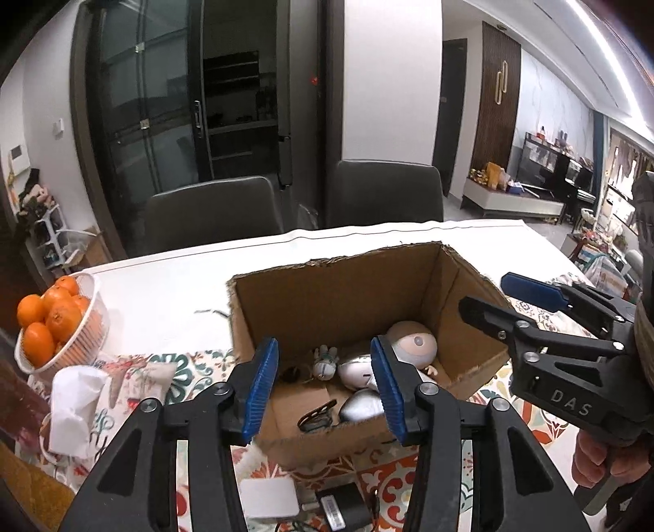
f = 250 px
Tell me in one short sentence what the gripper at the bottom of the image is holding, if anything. The gripper's jaws are open and not holding anything.
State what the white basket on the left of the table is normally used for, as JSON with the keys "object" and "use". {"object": "white basket", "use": "holding and storing items such as fruit"}
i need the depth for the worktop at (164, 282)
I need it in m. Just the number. 0.434
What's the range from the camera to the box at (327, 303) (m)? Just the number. 0.264
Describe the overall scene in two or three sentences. A white table in a home interior holds an open cardboard box with several small items inside, next to a basket of orange fruit and some patterned fabric. Black gripper jaws with blue tips reach in from the bottom and right edges, and a person's fingers are visible at the right. Behind the table are dark chairs, a glass-paneled door and a bright room with a piano-like instrument.
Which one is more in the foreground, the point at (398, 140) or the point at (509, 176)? point at (398, 140)
